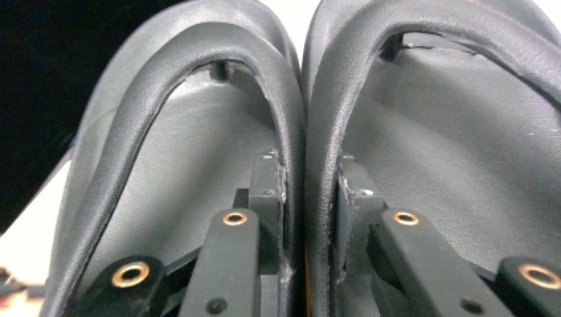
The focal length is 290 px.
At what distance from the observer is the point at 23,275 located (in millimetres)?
383

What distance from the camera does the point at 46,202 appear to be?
1.363ft

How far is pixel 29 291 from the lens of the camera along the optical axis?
29.3 cm

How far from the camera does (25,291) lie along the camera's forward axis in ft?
0.954
